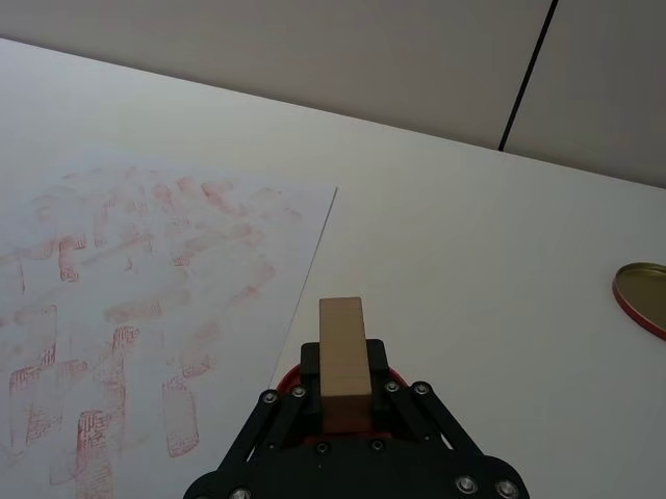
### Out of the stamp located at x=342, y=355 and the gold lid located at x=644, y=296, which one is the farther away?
The gold lid

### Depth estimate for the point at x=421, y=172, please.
33.5 cm

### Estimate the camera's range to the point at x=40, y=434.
16.2 cm

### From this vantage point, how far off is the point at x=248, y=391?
18.3 cm

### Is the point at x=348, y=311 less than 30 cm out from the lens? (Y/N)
Y

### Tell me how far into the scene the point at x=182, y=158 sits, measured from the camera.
32.2 cm

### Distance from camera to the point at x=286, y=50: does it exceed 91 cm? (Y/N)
N

